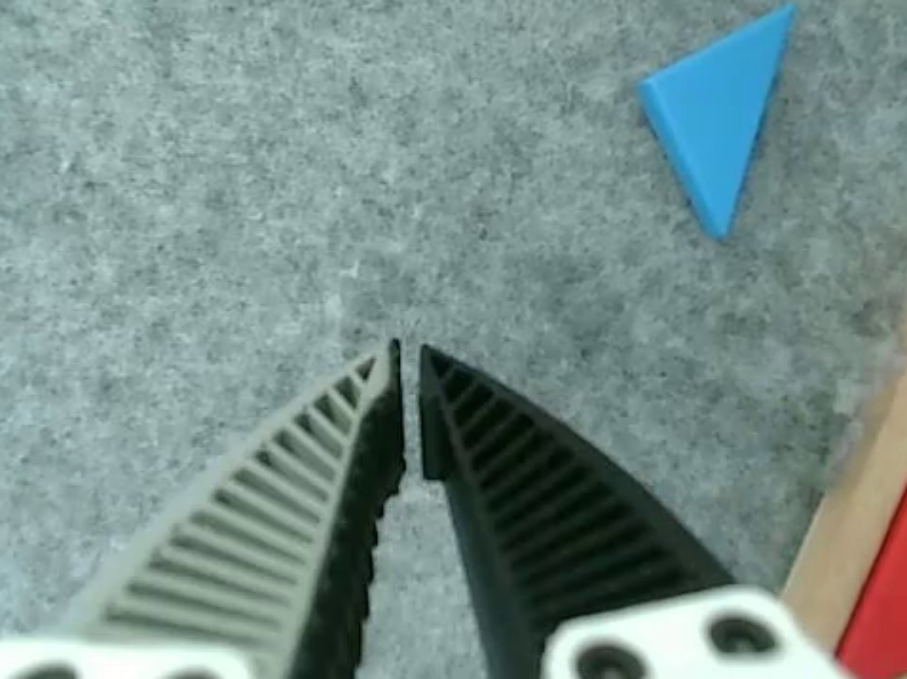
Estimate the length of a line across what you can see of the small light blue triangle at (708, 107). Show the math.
Actual span ≈ 2.5 cm
Edge pixels: (637, 86), (759, 123)
Apparent span = √((759 - 637)² + (123 - 86)²) = 127 px
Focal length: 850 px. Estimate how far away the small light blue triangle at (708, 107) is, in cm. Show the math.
Distance from the camera = focal length · actual span / apparent span = 850 · 2.5 / 127 = 16.7 cm
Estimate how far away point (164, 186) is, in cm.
16.7
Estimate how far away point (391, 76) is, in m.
0.170
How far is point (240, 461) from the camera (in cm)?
10.1
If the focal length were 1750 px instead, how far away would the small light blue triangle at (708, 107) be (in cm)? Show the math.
Distance from the camera = focal length · actual span / apparent span = 1750 · 2.5 / 127 = 34.4 cm
